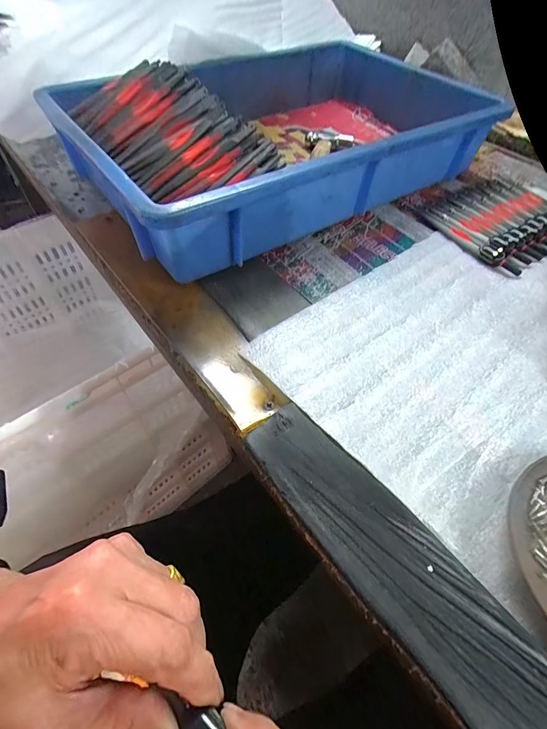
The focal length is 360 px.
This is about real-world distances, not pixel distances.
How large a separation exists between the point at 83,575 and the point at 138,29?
1.465ft

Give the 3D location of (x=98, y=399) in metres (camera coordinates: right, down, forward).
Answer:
(-0.204, 0.041, 0.417)

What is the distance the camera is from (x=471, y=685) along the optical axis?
0.157m

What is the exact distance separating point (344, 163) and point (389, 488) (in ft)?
0.841

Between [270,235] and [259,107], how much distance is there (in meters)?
0.308

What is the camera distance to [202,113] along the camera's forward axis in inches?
12.35

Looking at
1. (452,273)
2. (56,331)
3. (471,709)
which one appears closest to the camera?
(471,709)

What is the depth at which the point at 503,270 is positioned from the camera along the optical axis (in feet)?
1.097

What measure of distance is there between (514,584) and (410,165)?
364 millimetres

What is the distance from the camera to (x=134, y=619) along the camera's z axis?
13.9cm

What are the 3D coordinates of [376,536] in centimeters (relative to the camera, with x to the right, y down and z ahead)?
(5.5, 9.3, 19.3)

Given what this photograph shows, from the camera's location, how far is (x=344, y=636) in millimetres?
676

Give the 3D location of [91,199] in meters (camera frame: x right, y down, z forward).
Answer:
(-0.201, -0.182, 0.395)

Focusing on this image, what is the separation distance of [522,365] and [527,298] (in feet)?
0.258

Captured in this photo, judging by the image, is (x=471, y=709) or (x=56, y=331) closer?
(x=471, y=709)

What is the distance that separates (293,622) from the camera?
700 mm

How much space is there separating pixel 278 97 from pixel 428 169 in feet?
0.835

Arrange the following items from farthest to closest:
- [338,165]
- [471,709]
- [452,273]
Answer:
[452,273]
[338,165]
[471,709]

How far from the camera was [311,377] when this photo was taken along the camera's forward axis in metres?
0.247

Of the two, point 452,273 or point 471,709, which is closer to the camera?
point 471,709

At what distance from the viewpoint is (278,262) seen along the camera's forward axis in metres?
0.335

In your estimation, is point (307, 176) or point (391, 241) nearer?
point (307, 176)

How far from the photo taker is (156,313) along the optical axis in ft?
0.937
